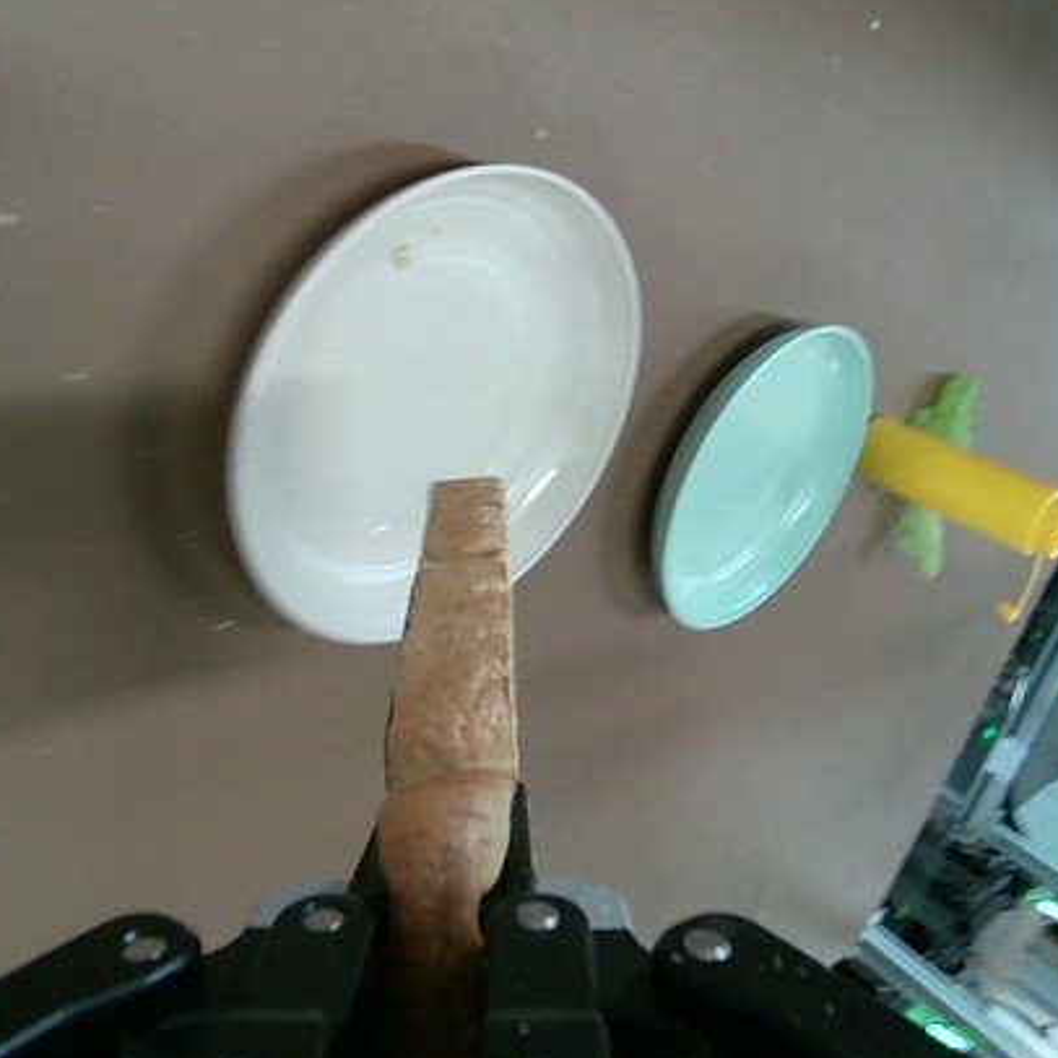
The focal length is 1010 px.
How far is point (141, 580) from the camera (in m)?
0.351
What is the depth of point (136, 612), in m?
0.355
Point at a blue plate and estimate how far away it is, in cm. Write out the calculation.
Pixel: (760, 471)
Edges: (684, 622), (832, 326)
Size in the image = sqrt((832 - 684)^2 + (622 - 326)^2) = 331 px
Real size: about 19.6 cm
Depth = focal length * real size / size in the image = 1010 * 19.6 / 331 = 59.8 cm
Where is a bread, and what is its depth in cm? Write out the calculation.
Pixel: (448, 752)
Edges: (385, 768), (514, 780)
Size in the image = sqrt((514 - 385)^2 + (780 - 768)^2) = 130 px
Real size: about 1.8 cm
Depth = focal length * real size / size in the image = 1010 * 1.8 / 130 = 14.0 cm
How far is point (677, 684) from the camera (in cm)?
68.8
